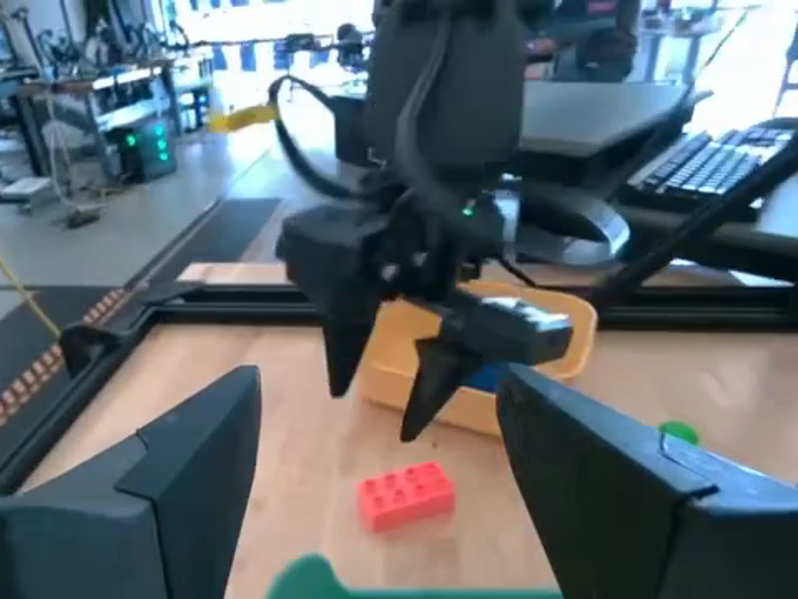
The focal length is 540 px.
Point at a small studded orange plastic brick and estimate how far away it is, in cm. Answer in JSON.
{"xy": [409, 496], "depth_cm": 37.9}
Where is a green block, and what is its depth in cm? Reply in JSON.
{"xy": [313, 574], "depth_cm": 27.1}
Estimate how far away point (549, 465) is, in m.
0.085
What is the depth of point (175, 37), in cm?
452.7
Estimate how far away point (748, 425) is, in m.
0.443
